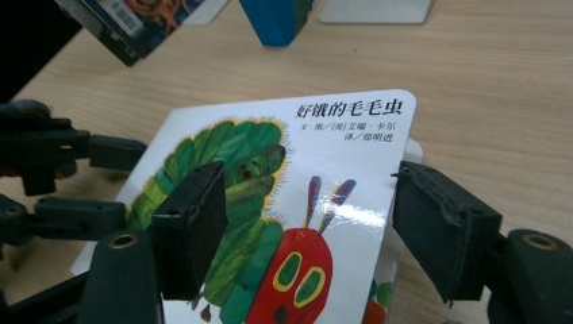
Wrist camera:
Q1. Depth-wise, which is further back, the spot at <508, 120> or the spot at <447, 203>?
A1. spot at <508, 120>

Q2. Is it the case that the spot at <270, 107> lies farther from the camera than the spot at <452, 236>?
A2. yes

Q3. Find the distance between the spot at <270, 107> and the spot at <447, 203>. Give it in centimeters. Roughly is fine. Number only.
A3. 12

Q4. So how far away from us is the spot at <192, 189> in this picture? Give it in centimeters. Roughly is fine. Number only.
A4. 8

